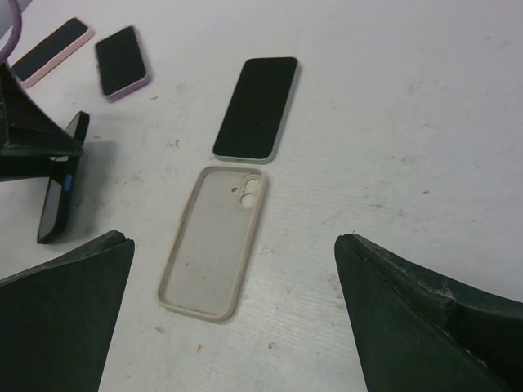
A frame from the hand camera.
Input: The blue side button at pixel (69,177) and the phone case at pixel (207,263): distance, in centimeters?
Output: 17.8 centimeters
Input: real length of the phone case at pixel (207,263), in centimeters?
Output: 15.5 centimeters
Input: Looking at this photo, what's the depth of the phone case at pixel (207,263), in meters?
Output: 0.333 meters
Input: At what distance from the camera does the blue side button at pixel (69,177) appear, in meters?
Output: 0.378 meters
